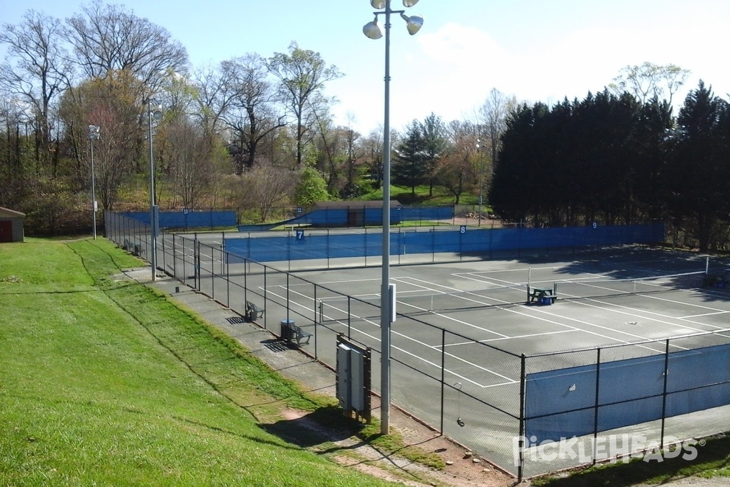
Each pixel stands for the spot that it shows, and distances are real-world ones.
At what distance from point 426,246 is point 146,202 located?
131 ft

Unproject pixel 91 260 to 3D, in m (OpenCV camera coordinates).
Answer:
(-16.96, 1.08, 39.41)

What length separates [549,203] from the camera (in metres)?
66.9

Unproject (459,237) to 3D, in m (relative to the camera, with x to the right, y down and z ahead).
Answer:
(7.34, -0.50, 49.28)

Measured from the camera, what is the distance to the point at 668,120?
195ft

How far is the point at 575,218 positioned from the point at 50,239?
172ft

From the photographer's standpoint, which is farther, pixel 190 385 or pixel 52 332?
pixel 52 332

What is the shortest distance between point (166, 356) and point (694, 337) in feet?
61.7

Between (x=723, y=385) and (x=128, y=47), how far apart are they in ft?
256

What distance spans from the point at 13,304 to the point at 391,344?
1519 centimetres

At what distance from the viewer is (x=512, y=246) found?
51844mm

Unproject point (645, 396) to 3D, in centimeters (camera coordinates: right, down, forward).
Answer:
(575, 314, 1303)

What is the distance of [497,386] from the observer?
1755 centimetres

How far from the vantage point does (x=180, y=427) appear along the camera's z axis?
38.0ft

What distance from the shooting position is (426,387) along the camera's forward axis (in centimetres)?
1753

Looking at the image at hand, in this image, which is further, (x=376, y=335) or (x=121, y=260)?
(x=121, y=260)

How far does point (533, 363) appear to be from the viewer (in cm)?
1994

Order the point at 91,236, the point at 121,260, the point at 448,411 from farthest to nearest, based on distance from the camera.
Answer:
the point at 91,236
the point at 121,260
the point at 448,411

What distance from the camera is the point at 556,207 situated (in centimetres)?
6762

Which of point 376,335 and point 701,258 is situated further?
point 701,258

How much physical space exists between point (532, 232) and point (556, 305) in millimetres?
22943

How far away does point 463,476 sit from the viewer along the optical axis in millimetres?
11805

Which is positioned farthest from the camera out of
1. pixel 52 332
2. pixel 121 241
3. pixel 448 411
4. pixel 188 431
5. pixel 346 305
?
pixel 121 241
